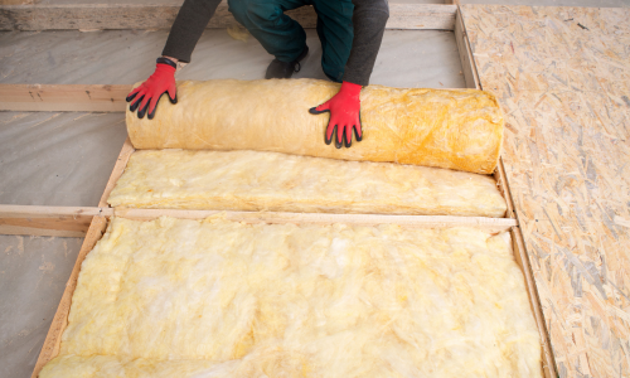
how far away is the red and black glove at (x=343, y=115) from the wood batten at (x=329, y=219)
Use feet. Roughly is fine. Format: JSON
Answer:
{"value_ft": 1}
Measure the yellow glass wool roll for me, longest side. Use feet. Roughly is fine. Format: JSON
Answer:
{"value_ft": 4}
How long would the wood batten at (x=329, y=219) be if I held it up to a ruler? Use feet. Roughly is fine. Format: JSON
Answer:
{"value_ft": 4}
